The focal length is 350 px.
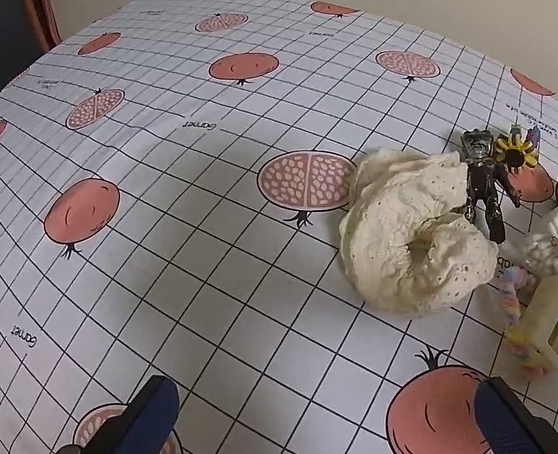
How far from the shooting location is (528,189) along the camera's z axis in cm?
23.7

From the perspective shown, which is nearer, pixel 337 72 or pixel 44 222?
pixel 44 222

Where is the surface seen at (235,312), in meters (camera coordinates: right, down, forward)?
(-0.025, 0.047, 0.193)

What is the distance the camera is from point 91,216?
0.790 ft

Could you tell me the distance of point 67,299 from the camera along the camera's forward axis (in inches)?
8.04

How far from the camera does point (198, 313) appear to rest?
0.635ft

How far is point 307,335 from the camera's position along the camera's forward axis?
0.183 metres

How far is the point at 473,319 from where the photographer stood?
0.180 meters

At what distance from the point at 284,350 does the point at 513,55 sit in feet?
1.492

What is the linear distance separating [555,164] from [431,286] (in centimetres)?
22.8

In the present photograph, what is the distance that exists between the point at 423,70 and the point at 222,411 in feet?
1.207

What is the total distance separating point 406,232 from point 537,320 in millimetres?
89

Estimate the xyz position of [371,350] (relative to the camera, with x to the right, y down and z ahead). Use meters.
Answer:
(0.049, 0.065, 0.176)

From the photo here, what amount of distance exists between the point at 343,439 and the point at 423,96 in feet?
0.985

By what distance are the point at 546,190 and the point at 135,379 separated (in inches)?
13.28

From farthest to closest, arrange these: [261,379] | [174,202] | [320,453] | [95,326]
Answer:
1. [174,202]
2. [95,326]
3. [261,379]
4. [320,453]

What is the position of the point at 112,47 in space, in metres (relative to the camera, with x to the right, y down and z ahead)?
(-0.242, -0.263, 0.418)

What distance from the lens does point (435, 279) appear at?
0.159 m

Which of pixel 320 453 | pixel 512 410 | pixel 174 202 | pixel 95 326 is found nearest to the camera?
pixel 512 410

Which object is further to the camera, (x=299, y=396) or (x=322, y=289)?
(x=322, y=289)

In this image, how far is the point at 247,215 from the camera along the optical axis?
230 millimetres

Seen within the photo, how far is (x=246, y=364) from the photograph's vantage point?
0.176 m
